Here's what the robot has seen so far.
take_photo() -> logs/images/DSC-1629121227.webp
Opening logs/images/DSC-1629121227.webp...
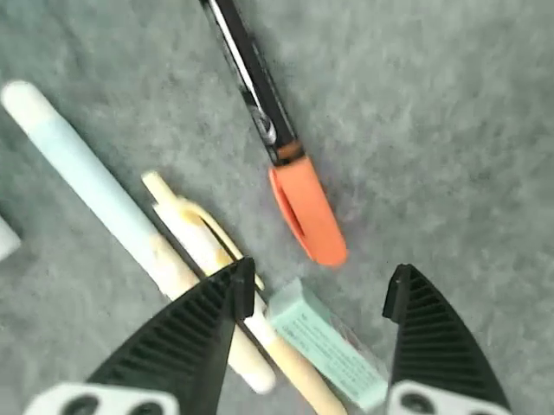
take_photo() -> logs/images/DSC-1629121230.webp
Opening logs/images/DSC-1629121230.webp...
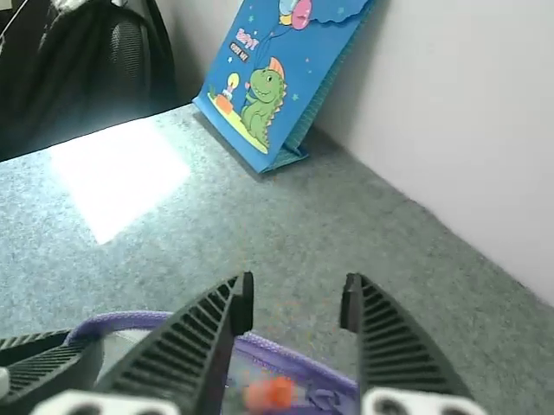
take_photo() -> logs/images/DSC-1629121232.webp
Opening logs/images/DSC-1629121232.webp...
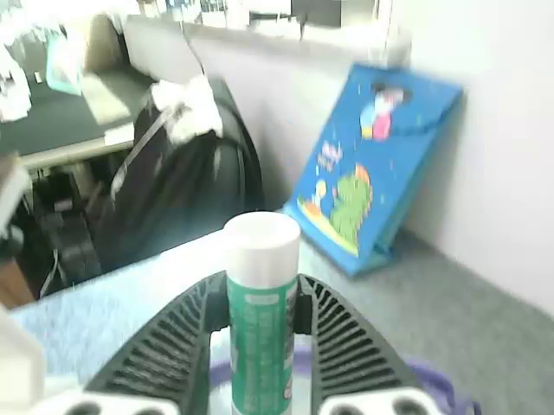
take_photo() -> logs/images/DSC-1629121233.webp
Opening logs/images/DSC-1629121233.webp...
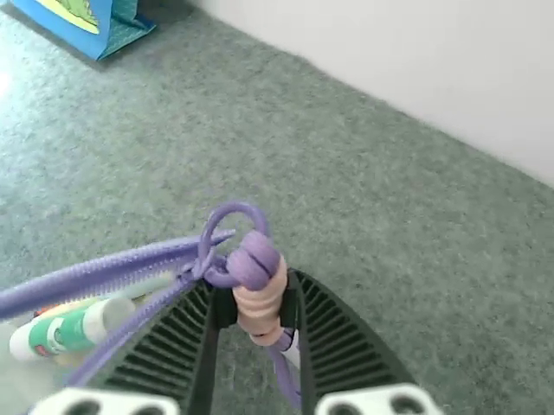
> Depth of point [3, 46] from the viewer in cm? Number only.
44.0
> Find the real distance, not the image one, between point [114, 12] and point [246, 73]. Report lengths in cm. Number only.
14.8
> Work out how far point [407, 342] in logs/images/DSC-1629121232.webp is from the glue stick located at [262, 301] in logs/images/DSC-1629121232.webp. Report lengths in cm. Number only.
37.6
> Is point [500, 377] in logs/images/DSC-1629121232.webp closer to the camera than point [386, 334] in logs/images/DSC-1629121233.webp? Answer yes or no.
no
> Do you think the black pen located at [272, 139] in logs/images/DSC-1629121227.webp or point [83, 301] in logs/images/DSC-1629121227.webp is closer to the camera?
black pen located at [272, 139] in logs/images/DSC-1629121227.webp
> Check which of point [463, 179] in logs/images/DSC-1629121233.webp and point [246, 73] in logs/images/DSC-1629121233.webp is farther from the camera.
point [246, 73] in logs/images/DSC-1629121233.webp
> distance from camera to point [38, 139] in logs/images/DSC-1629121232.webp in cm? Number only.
110.9
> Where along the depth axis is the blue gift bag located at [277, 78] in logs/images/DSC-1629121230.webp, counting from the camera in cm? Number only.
50.2
